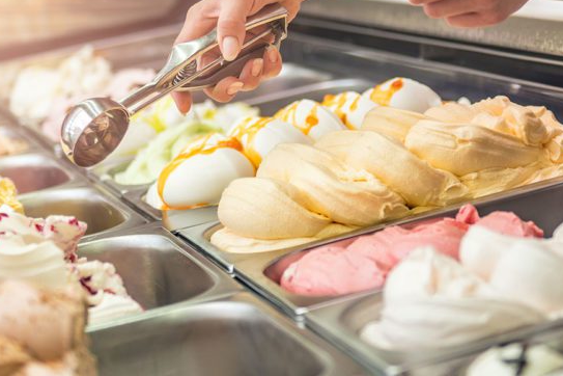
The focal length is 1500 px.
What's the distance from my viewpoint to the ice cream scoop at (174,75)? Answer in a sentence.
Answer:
The ice cream scoop at (174,75) lies at roughly 1.034 meters from the camera.
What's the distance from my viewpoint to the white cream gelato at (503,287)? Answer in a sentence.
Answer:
The white cream gelato at (503,287) lies at roughly 0.774 meters from the camera.
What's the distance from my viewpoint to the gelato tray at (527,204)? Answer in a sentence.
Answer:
The gelato tray at (527,204) lies at roughly 0.959 meters from the camera.
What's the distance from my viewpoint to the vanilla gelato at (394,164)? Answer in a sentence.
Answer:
The vanilla gelato at (394,164) lies at roughly 0.963 meters from the camera.
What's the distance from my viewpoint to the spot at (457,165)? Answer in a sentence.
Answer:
The spot at (457,165) lies at roughly 0.993 meters from the camera.
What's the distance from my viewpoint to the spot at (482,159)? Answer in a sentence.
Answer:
The spot at (482,159) lies at roughly 0.992 meters from the camera.
